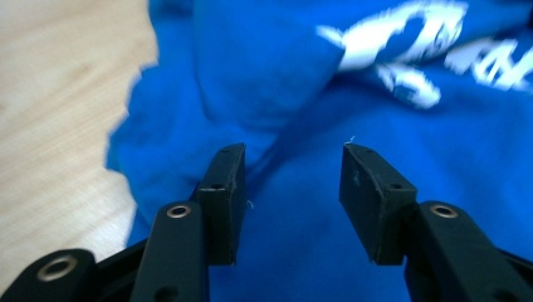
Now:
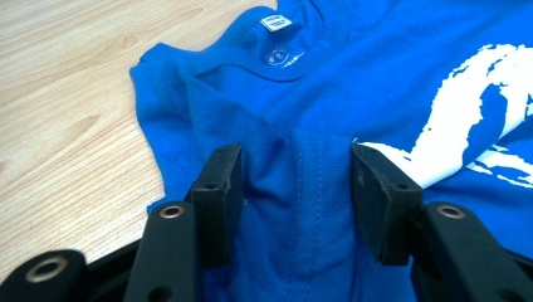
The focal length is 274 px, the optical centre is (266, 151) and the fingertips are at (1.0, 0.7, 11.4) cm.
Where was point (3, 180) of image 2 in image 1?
[4, 120]
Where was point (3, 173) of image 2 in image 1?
[4, 114]
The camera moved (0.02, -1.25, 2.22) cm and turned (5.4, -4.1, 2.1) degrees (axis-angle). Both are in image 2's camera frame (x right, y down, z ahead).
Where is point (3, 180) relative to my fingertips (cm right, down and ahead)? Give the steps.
In image 1: (4, 120)
Lens distortion: small
Without the rotation = (4, 120) rotated by (-5.4, 4.1, -2.1) degrees = (40, 156)
Shift in x = 40 - 3 = 37 px
Pixels from centre = 40 - 266 = -226 px
Depth = (focal length × move right - pixels from centre × move ahead) / shift = (274 × 0.02 - (-226) × 2.22) / 37 = (5.48 - (-501.72)) / 37 = 507.2 / 37 = 13.7 cm
Right of the camera ≈ -13.3 cm
Down from the camera ≈ 1.5 cm
From the fingertips = (right, down, depth) - fingertips = (-13.3, 1.5, 13.7) - (1.0, 0.7, 11.4) = (-14.3, 0.8, 2.3) cm
Between the fingers? no
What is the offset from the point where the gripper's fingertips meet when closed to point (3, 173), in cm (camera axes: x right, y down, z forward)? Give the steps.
In image 1: (4, 114)
Lens distortion: small
Without the rotation = (4, 114) rotated by (-5.4, 4.1, -2.1) degrees = (40, 150)
Shift in x = 40 - 3 = 37 px
Pixels from centre = 40 - 266 = -226 px
Depth = (focal length × move right - pixels from centre × move ahead) / shift = (274 × 0.02 - (-226) × 2.22) / 37 = (5.48 - (-501.72)) / 37 = 507.2 / 37 = 13.7 cm
Right of the camera ≈ -13.3 cm
Down from the camera ≈ 1.1 cm
From the fingertips = (right, down, depth) - fingertips = (-13.3, 1.1, 13.7) - (1.0, 0.7, 11.4) = (-14.3, 0.4, 2.3) cm
Between the fingers? no
